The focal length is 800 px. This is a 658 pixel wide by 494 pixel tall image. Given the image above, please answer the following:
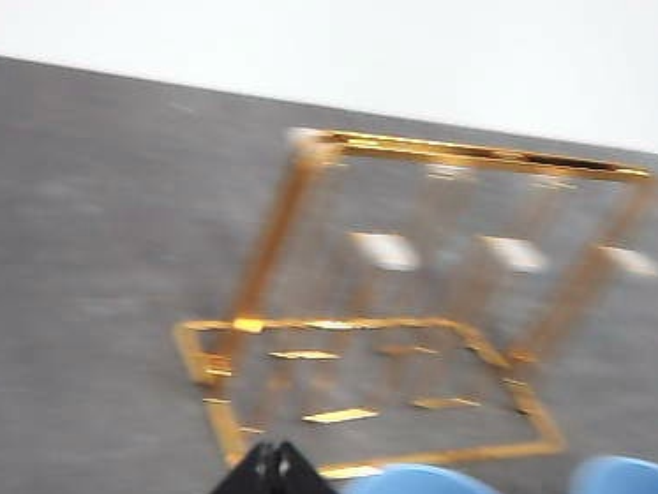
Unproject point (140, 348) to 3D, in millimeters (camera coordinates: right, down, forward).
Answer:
(-110, 59, 459)

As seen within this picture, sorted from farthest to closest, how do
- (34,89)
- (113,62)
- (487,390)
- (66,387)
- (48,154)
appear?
(113,62) > (34,89) > (48,154) > (487,390) > (66,387)

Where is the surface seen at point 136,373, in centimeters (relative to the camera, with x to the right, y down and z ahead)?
(-10.8, 7.1, 44.1)

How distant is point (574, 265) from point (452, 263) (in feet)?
0.481

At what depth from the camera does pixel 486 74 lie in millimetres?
953

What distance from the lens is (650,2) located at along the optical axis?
975 millimetres

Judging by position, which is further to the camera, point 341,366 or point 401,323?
point 401,323

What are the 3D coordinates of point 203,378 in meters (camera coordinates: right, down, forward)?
(-0.072, 0.076, 0.455)

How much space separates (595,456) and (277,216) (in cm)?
29.5

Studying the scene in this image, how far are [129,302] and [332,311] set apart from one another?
0.146 m

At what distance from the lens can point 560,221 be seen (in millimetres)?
841

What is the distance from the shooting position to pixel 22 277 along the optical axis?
0.473m

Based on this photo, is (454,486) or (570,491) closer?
(454,486)

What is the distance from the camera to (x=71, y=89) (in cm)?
70.4

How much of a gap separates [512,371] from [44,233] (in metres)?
0.339

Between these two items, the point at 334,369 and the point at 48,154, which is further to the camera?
the point at 48,154

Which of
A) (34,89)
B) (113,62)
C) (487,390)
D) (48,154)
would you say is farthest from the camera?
(113,62)

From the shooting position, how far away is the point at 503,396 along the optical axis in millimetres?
552

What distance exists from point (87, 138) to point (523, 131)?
1.922 ft

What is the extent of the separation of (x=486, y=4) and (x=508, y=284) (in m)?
0.353

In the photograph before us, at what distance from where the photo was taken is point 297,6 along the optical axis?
809mm

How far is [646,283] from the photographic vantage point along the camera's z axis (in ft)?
2.591

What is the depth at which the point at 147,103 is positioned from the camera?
0.733 meters
